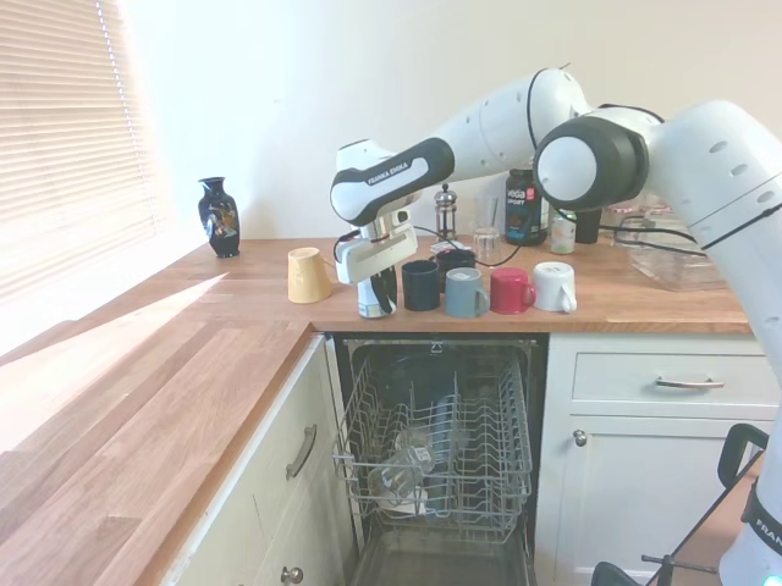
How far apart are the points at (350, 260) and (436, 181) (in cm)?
28.9
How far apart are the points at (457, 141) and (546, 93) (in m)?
0.133
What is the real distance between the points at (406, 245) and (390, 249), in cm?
4.6
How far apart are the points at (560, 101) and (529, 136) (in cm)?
5.2
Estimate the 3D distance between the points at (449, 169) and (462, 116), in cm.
7.3
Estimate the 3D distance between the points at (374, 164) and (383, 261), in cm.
22.3
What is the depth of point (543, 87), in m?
0.590
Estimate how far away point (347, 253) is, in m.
0.929
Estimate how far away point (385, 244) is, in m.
0.996
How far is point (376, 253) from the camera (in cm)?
98.0
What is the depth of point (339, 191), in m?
0.804
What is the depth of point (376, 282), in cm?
100.8
